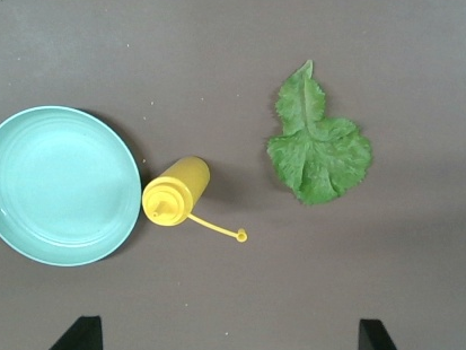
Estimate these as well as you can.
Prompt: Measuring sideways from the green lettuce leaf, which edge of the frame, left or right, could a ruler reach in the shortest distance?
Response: right

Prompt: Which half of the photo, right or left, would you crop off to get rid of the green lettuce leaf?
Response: right

